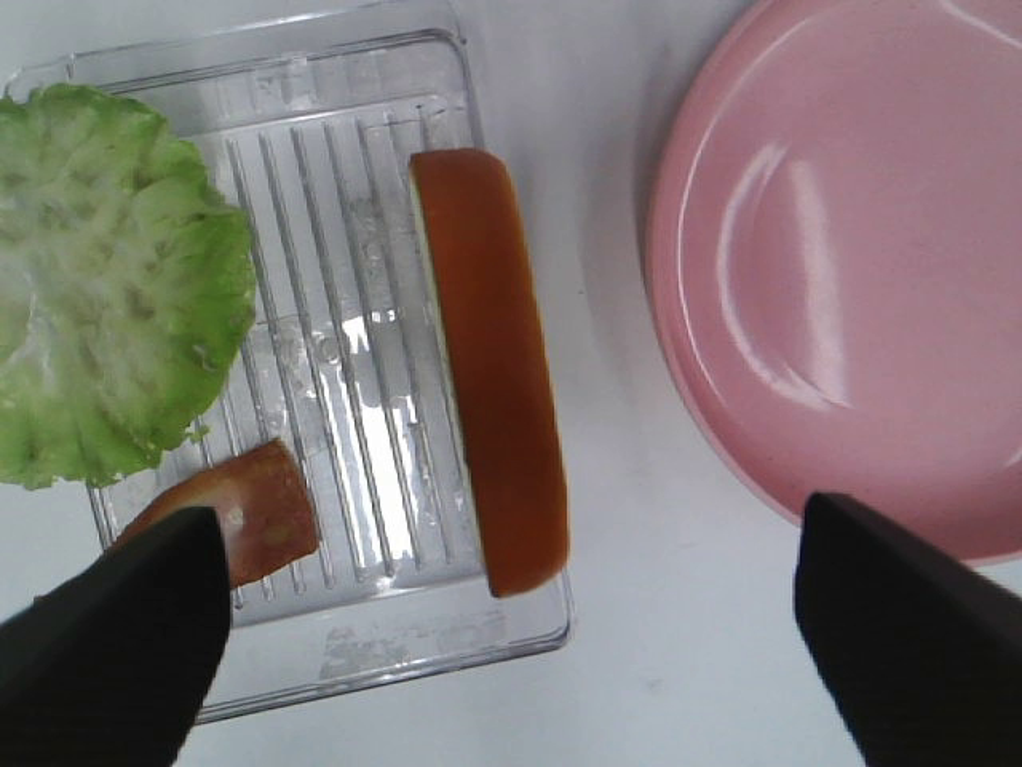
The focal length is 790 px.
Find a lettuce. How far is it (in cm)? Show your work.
Position in the image: (130, 278)
Endpoints: (127, 99), (127, 473)
Apparent span = 473 - 99 = 374 px
True span: about 10.8 cm
Distance from the camera = focal length * true span / apparent span = 790 * 10.8 / 374 = 22.8 cm
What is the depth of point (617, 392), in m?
0.289
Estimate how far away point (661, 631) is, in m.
0.297
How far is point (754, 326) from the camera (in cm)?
28.5
